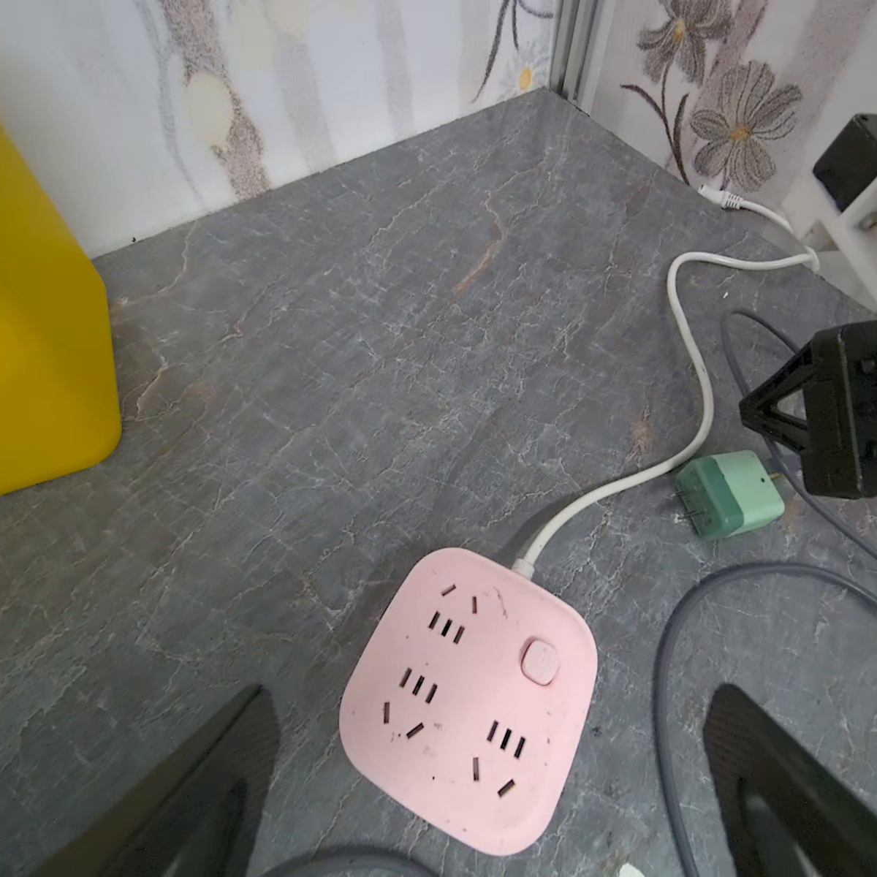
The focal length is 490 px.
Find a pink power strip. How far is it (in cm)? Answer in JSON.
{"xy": [466, 701], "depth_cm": 20.8}
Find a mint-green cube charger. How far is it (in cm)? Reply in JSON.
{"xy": [729, 495], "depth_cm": 26.8}
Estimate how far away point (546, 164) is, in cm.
46.7
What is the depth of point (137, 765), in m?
0.208
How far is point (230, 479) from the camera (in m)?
0.277
